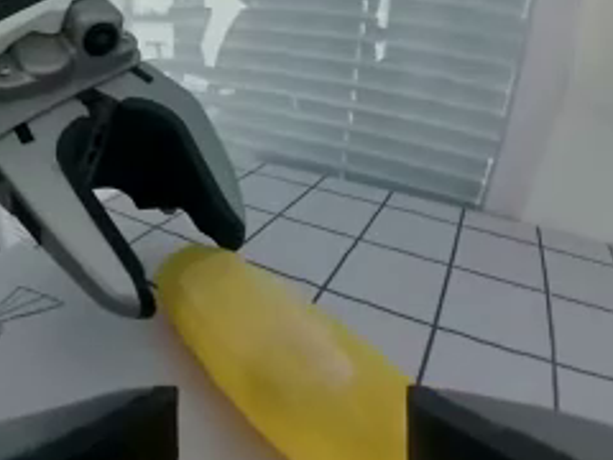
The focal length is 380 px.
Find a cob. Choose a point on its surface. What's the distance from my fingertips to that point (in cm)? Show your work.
Where the fingertips would meet: pixel (263, 388), depth ~ 10.7 cm
Cob: pixel (287, 371), depth ~ 12.9 cm
Forward = object depth - fingertip depth = 12.9 - 10.7 = 2.2 cm
Right of the fingertips ~ 0.7 cm
Down from the fingertips ~ 0.5 cm
Distance = sqrt(forward**2 + right**2 + down**2) = sqrt(2.2**2 + 0.7**2 + 0.5**2) = 2.4 cm
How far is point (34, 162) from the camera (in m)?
0.14
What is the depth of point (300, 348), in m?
0.14
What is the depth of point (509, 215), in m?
0.32
